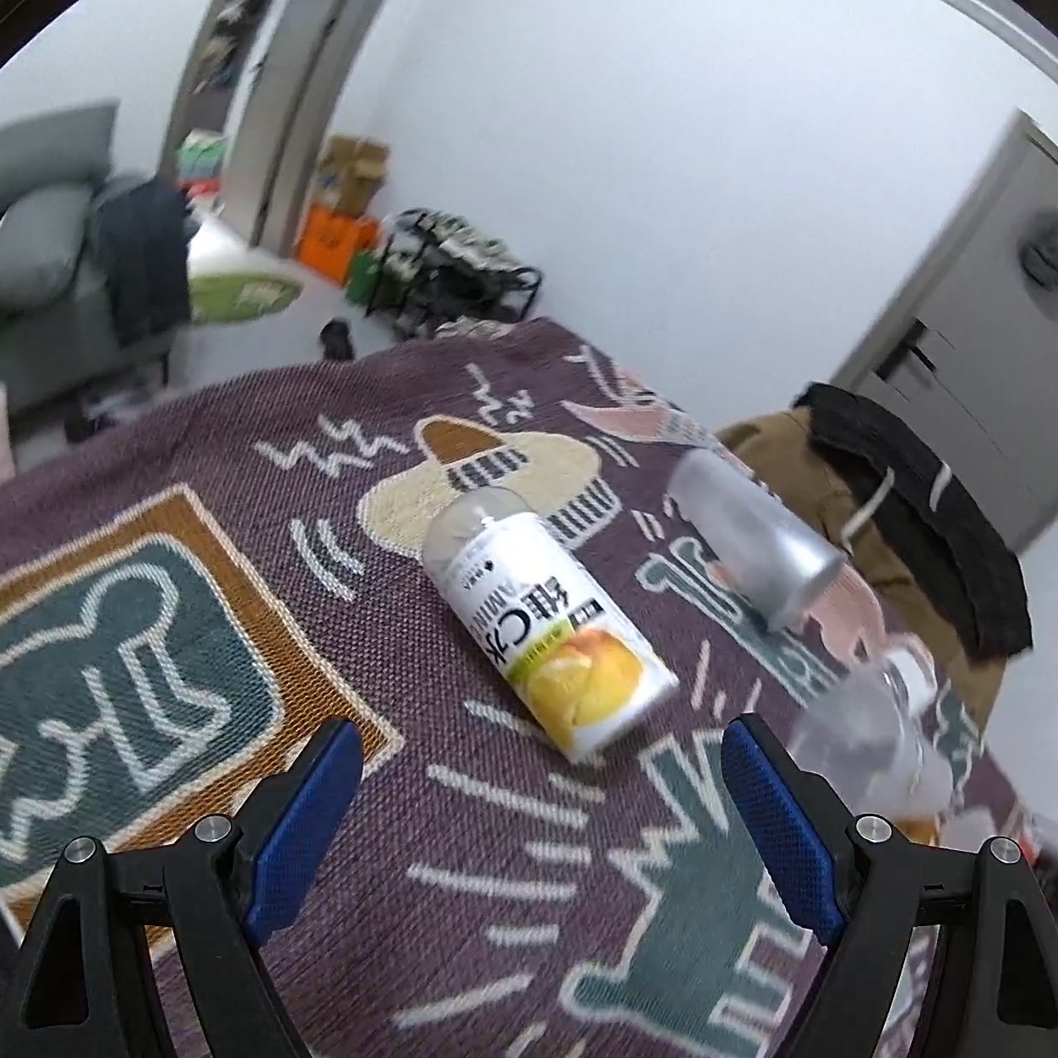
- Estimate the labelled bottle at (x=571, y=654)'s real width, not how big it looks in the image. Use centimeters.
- Approximately 5.8 cm
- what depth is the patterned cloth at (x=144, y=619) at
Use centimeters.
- Approximately 18.4 cm
